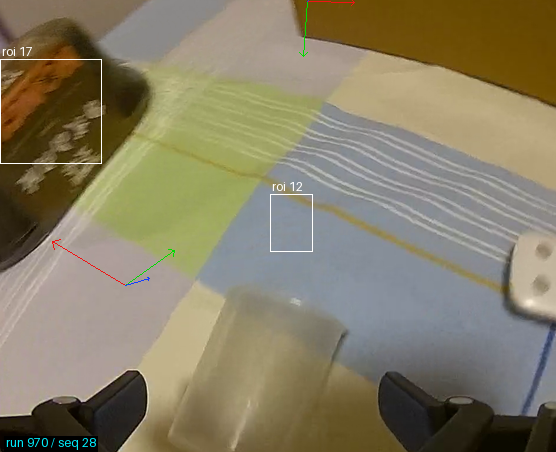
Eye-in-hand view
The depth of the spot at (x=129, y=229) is 10.0 in.
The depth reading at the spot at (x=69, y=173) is 10.7 in.
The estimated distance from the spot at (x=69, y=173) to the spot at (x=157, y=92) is 4.0 in.
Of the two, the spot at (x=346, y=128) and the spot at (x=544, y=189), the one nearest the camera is the spot at (x=544, y=189).
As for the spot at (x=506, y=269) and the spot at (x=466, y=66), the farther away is the spot at (x=466, y=66).
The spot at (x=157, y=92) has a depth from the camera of 13.0 in.
